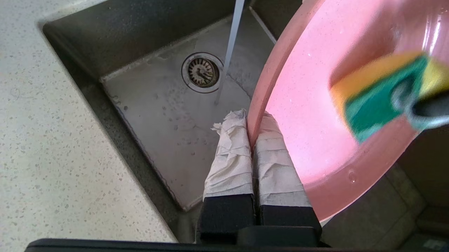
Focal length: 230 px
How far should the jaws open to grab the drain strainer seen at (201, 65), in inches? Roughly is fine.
About 4 inches
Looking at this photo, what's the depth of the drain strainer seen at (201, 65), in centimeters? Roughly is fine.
About 59 centimeters
